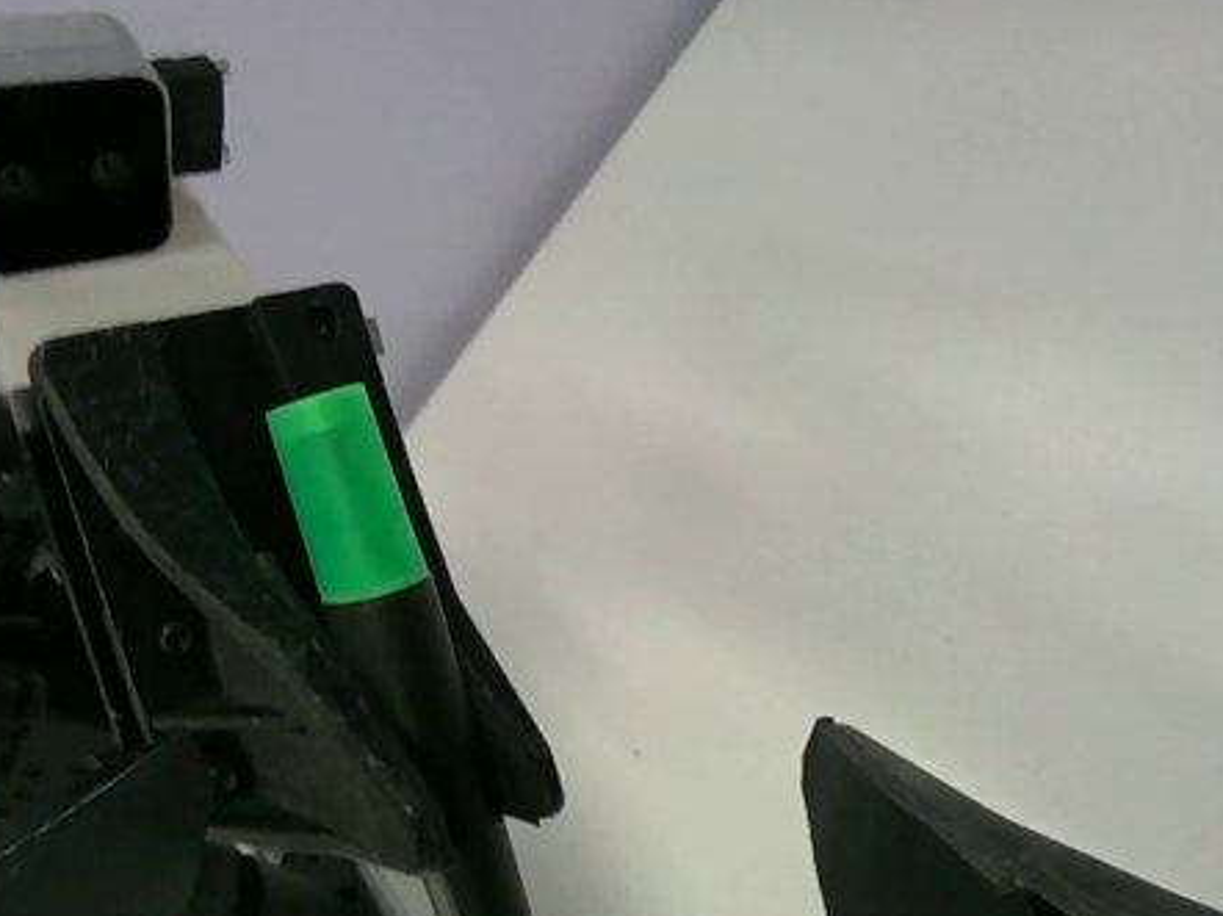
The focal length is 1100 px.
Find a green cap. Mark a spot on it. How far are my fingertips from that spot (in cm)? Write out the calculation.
Where the fingertips would meet: at (503, 753), depth ≈ 14.9 cm
Green cap: at (361, 541), depth ≈ 16.5 cm
Ahead = object depth - fingertip depth = 16.5 - 14.9 = 1.6 cm
Right of the fingertips ≈ -2.2 cm
Down from the fingertips ≈ -3.0 cm
Distance = √(ahead² + right² + down²) = √(1.6² + (-2.2)² + (-3.0)²) = 4.0 cm
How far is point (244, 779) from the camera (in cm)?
20.2
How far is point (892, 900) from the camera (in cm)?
11.4
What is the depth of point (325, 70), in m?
0.63
